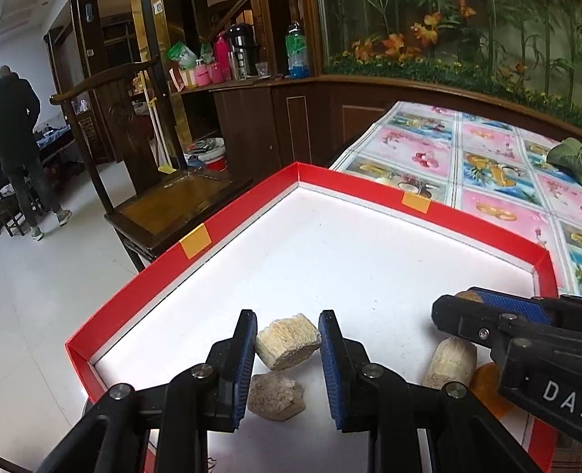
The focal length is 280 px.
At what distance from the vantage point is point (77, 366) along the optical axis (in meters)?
0.11

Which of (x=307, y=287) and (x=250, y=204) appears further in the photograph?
(x=250, y=204)

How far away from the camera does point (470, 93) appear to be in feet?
3.06

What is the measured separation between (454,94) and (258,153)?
1089 millimetres

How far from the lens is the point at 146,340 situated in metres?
0.16

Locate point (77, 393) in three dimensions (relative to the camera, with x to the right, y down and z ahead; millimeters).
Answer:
(-869, 631, 751)

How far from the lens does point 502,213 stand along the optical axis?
9.76 inches

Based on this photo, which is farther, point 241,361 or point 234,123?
point 234,123

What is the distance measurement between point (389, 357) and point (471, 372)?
4.8 centimetres

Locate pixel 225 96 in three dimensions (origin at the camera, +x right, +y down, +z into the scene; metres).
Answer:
(-0.368, -0.799, 1.418)

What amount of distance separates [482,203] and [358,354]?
275mm

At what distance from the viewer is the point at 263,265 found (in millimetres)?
203

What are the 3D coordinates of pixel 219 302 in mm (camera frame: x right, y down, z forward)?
(-48, 44, 179)

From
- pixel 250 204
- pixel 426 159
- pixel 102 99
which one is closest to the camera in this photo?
pixel 250 204

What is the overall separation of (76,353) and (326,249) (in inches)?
7.59

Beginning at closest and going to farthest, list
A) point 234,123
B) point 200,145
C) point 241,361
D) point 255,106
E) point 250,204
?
point 241,361, point 250,204, point 255,106, point 234,123, point 200,145

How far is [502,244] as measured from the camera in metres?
0.19

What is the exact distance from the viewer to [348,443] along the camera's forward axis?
103mm

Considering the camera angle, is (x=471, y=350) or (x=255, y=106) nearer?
(x=471, y=350)

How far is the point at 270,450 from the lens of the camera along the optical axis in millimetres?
104

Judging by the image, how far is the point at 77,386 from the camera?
2.554 ft

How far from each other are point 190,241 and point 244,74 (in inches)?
64.43

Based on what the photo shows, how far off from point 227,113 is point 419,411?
1667 millimetres
